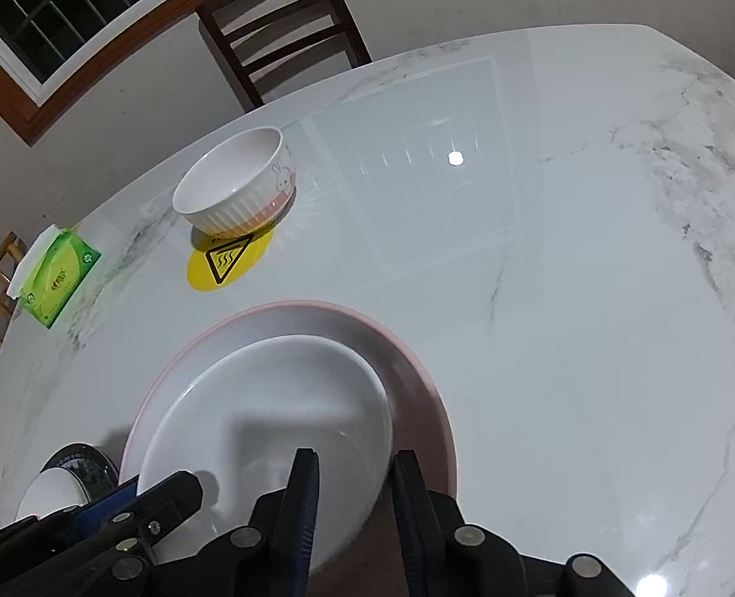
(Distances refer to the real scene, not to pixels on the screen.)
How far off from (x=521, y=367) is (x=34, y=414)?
525 mm

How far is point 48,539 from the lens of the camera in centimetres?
9.2

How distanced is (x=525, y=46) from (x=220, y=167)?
16.82 inches

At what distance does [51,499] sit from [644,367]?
440mm

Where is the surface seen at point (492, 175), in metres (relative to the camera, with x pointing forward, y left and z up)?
(0.294, -0.099, 0.100)

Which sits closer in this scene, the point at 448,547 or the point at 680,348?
the point at 448,547

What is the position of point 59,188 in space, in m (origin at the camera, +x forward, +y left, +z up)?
(1.018, 1.037, 0.433)

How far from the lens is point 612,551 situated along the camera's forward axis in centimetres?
12.9

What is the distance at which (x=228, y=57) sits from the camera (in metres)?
0.853

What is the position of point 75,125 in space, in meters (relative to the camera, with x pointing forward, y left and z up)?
(0.892, 0.882, 0.585)

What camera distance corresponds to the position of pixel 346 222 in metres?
0.313

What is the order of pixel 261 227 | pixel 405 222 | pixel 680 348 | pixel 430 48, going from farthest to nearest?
1. pixel 430 48
2. pixel 261 227
3. pixel 405 222
4. pixel 680 348

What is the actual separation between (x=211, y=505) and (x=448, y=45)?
0.611 m

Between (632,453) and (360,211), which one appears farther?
(360,211)

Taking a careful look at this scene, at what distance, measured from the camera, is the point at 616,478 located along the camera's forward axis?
5.88 inches

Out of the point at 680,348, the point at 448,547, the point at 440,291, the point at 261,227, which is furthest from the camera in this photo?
the point at 261,227

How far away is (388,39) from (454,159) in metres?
0.886

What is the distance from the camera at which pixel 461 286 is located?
24.3cm

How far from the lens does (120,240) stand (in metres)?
0.475

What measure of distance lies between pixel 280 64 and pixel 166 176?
2.084 ft

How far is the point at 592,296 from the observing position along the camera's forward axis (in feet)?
0.685

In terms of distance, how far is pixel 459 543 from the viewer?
0.068 m

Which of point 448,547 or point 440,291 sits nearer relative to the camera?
point 448,547
